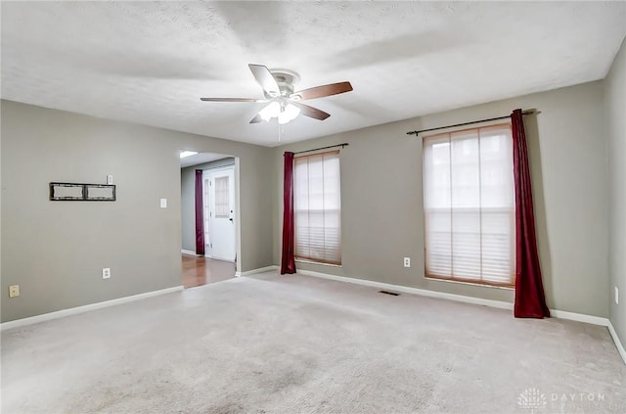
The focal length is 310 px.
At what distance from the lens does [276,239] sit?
5953 mm

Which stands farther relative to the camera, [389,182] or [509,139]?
[389,182]

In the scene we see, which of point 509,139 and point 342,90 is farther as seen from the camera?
point 509,139

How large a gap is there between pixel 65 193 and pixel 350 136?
3.80 meters

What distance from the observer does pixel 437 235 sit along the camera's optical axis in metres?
4.02

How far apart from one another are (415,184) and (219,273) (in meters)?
3.80

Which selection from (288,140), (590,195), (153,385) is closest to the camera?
(153,385)

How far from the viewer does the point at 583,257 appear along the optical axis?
10.0 ft

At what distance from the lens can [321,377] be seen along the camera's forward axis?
2.13 metres

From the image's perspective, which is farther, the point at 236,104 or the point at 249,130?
the point at 249,130

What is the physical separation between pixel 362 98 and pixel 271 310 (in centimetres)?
258

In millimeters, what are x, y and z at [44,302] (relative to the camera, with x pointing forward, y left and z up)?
(3393, 2953, -1054)

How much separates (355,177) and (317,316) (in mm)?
2288

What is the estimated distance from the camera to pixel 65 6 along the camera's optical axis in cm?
175

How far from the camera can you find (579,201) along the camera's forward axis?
307cm

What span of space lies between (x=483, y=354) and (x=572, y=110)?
8.45 feet

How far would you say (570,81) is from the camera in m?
2.99

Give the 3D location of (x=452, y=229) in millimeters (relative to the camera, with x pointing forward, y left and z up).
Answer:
(3887, -1756, -283)

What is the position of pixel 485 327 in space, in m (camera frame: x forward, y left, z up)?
(2.95, -1.65, -1.15)

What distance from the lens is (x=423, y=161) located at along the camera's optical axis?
13.5 feet

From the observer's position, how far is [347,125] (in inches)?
178

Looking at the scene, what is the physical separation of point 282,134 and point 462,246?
308 centimetres

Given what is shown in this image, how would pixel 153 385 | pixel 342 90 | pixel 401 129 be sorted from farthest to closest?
pixel 401 129, pixel 342 90, pixel 153 385
